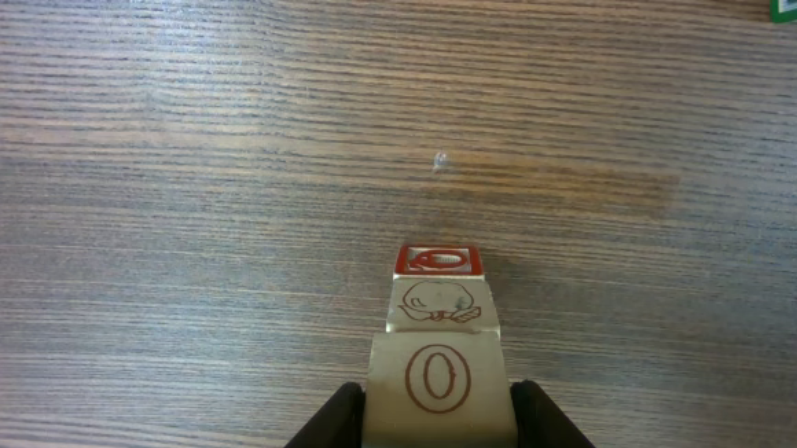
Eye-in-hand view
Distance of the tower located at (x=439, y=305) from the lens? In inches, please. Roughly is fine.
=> The camera depth at the tower located at (x=439, y=305) is 5 inches.
